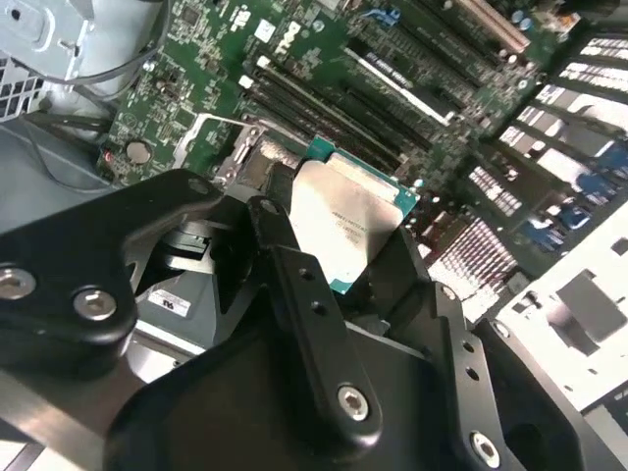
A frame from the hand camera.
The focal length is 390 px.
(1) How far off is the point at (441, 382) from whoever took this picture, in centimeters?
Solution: 8 centimeters
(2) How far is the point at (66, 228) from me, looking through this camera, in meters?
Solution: 0.07 meters
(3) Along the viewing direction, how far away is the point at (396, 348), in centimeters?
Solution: 9 centimeters
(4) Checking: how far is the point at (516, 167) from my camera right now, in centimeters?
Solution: 29 centimeters
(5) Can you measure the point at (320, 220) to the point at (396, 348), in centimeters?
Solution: 6 centimeters
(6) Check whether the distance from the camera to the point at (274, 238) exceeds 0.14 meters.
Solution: no
